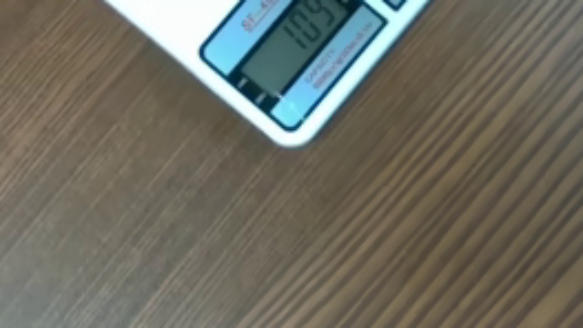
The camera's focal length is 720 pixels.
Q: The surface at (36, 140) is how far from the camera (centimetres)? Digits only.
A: 34.4
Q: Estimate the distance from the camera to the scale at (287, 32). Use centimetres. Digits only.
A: 32.6
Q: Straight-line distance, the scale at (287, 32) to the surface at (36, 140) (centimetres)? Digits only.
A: 12.7
